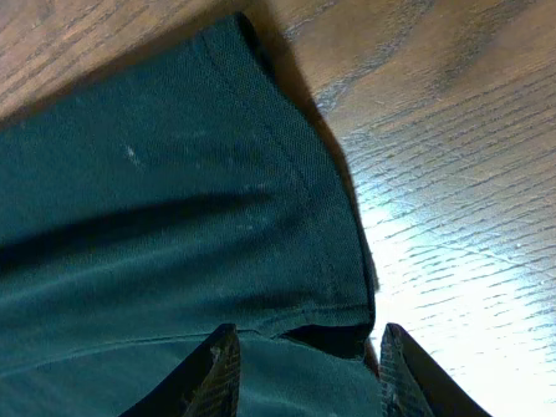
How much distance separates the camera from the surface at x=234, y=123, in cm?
16.2
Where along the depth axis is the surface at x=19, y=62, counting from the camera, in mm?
185
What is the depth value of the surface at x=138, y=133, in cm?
17.8
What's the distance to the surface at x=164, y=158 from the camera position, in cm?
17.9
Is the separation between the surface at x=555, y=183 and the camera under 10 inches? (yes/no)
yes
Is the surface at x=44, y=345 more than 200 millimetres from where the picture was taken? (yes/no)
yes
